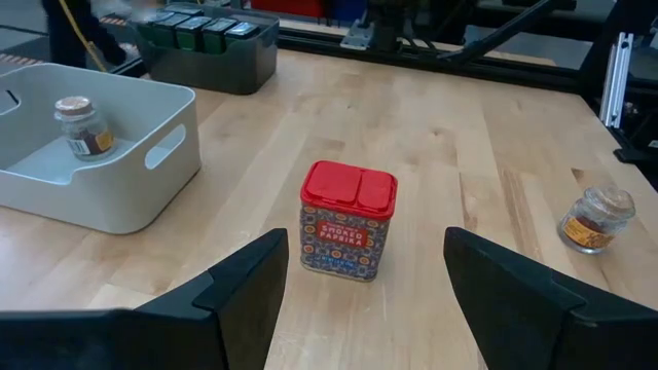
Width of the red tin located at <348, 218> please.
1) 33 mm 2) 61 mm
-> 2)
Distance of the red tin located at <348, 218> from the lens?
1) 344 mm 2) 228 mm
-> 2)
